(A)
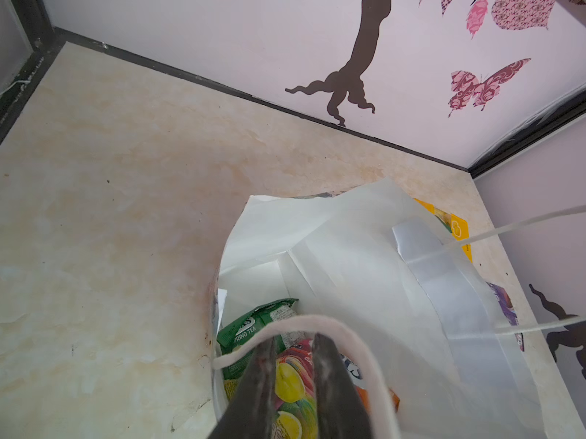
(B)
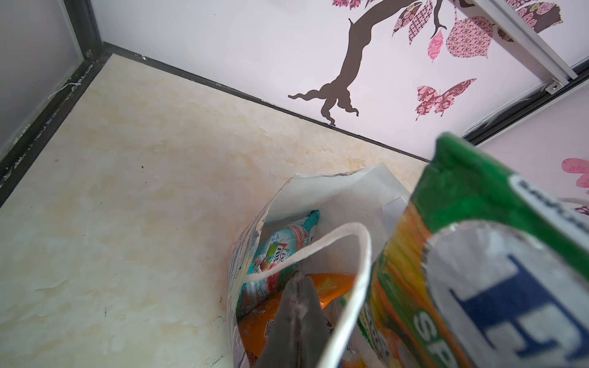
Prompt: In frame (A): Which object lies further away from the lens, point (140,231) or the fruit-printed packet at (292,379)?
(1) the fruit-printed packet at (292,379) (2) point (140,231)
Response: (2)

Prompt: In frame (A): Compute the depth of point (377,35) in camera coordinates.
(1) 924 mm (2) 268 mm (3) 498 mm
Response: (3)

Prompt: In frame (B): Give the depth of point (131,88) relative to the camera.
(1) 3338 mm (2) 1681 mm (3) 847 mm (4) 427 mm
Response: (4)

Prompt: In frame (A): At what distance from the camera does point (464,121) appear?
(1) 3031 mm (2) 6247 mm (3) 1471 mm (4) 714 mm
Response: (4)

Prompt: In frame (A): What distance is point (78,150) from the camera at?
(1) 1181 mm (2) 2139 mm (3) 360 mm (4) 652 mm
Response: (3)

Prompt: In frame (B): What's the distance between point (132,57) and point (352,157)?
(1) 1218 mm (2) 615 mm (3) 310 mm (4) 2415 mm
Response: (2)

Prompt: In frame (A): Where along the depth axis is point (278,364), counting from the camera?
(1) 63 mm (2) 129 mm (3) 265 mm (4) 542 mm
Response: (3)

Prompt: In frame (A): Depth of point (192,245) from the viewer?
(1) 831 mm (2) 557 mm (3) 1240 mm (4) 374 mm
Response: (4)

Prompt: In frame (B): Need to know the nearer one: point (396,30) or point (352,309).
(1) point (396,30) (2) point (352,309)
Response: (2)

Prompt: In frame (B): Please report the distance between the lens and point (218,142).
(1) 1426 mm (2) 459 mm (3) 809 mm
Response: (2)

